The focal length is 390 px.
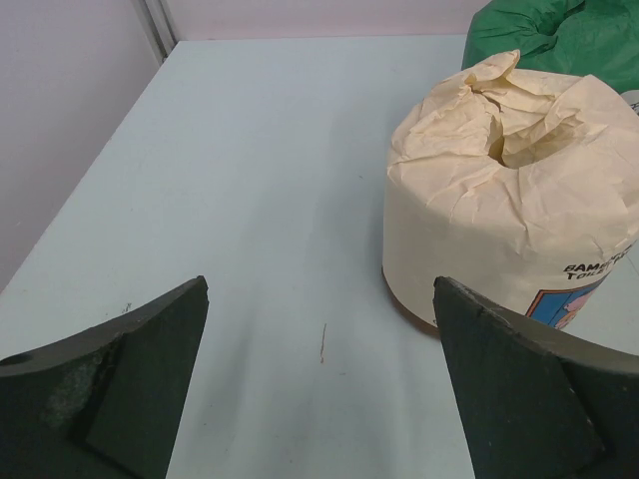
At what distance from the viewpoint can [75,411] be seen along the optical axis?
72mm

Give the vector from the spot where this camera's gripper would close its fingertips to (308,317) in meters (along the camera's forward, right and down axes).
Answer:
(0.101, -0.008, 0.031)

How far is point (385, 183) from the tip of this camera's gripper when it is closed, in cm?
6.0

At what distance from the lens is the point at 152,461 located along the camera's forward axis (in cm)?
10.4

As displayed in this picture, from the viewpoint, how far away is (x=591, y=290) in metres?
0.17

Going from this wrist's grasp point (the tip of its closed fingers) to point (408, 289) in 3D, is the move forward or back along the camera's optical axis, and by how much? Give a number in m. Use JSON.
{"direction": "forward", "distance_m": 0.056}

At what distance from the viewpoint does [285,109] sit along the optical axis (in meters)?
0.40

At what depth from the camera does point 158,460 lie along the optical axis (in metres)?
0.11

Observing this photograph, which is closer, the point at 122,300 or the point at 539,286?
the point at 539,286

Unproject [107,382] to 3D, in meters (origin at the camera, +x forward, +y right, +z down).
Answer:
(0.083, -0.046, 0.030)

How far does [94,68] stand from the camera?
0.43 metres

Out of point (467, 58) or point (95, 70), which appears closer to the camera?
point (467, 58)

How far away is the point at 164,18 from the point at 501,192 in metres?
0.53

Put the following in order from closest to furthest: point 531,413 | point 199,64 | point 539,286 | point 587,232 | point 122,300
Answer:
point 531,413
point 587,232
point 539,286
point 122,300
point 199,64

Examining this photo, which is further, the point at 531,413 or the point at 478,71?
the point at 478,71

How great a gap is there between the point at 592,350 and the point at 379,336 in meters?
0.16

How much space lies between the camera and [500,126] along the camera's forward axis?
17.2 centimetres

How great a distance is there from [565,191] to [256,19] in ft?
1.56

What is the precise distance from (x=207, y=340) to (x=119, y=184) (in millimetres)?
191

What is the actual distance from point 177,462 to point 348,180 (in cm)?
23.0

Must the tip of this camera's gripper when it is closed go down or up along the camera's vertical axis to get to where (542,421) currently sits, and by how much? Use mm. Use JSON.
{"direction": "down", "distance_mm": 18}

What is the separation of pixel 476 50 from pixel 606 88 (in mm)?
78

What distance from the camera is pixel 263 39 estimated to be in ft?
1.67

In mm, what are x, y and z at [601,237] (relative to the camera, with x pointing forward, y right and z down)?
(134, 97, -2)

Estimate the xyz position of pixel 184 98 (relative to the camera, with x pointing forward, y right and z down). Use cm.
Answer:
(43.2, -15.5, -16.1)

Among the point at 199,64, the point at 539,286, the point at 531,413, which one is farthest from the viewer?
the point at 199,64

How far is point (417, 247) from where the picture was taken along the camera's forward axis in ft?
0.58
